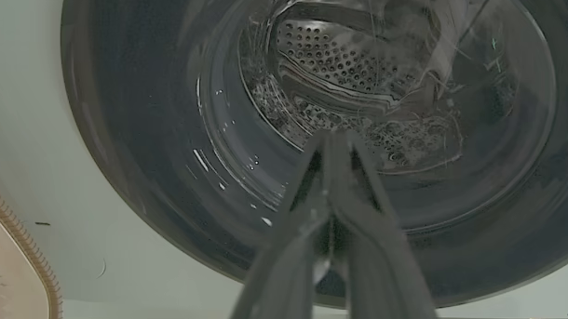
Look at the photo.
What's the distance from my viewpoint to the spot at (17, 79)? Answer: 46.0 cm
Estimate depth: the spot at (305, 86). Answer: 44.0 cm
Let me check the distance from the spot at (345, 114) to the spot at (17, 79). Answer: 32.5 cm
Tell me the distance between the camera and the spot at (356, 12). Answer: 37.7 cm
